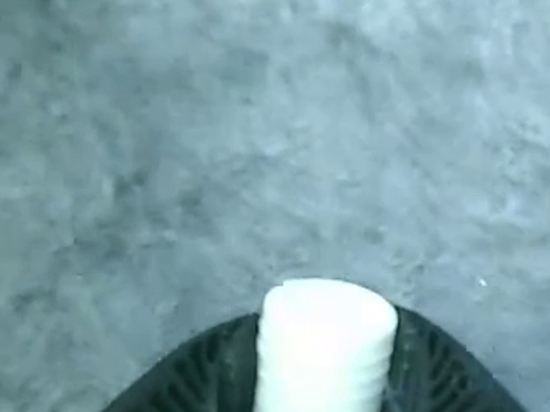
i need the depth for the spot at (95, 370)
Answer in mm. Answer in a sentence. Seen from the camera, the spot at (95, 370) lies at a depth of 141 mm.
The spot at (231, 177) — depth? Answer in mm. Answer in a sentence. The spot at (231, 177) is at a depth of 124 mm.
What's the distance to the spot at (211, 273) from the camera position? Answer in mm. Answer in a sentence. Relative to the camera, the spot at (211, 273) sits at a depth of 130 mm.
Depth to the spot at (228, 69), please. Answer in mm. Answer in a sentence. The camera sees the spot at (228, 69) at a depth of 118 mm.
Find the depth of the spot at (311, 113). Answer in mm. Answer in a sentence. Judging by eye, the spot at (311, 113) is 118 mm from the camera.
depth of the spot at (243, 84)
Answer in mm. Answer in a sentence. From the lens, the spot at (243, 84) is about 119 mm away.
